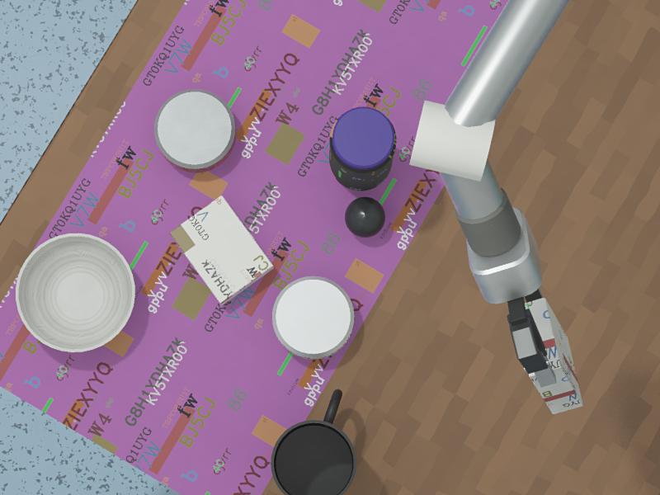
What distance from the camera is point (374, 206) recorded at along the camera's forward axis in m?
2.145

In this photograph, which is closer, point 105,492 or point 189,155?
point 189,155

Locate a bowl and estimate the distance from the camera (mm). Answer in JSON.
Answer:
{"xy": [75, 292], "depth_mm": 2168}

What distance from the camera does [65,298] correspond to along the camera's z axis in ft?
7.111

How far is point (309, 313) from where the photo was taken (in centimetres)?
213.6

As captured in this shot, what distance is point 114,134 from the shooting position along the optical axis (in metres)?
2.191

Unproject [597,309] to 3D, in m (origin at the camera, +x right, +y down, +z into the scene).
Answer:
(0.282, 0.065, 2.173)

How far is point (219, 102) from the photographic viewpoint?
2160mm

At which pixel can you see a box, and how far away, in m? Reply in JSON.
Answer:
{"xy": [221, 250], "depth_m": 2.150}

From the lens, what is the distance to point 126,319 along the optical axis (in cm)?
212.5

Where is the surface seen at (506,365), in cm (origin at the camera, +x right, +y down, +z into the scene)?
(18.5, 12.4, 216.6)

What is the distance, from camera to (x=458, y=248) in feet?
7.150

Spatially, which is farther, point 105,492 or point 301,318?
point 105,492

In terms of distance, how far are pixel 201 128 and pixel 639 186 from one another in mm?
467

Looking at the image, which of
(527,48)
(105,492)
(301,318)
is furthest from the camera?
(105,492)

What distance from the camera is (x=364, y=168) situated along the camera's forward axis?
204.2cm

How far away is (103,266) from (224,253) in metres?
0.130

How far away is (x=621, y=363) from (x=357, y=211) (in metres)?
0.320

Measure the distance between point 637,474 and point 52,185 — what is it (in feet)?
2.248
